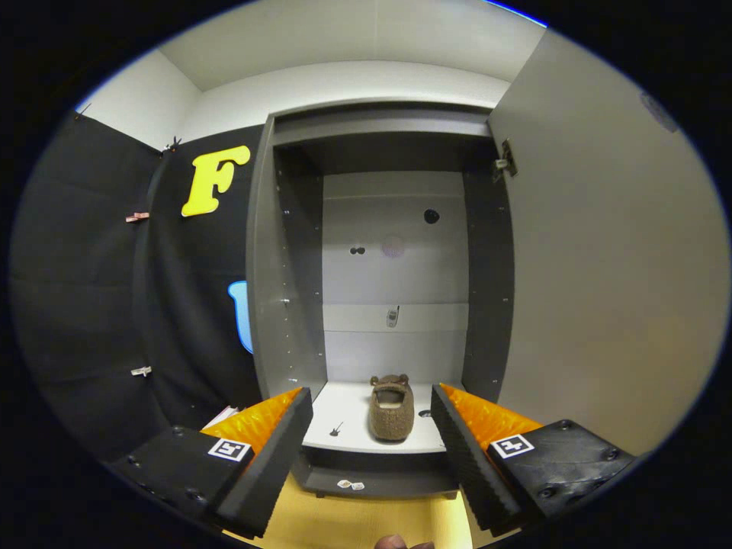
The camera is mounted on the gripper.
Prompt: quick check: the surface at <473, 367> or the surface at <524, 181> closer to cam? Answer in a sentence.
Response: Comparing how far the surface at <473, 367> and the surface at <524, 181> are from the camera, the nearer is the surface at <524, 181>.

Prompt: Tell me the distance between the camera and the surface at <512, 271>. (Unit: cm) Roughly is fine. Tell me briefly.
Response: The depth at the surface at <512, 271> is 33 cm.

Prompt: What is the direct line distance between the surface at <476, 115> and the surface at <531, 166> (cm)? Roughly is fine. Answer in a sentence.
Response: The surface at <476, 115> and the surface at <531, 166> are 19 cm apart.

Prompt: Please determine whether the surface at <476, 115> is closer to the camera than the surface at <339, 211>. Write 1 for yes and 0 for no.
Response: 1

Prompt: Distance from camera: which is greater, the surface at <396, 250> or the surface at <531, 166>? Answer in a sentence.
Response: Measured from the camera, the farther of the surface at <396, 250> and the surface at <531, 166> is the surface at <396, 250>.

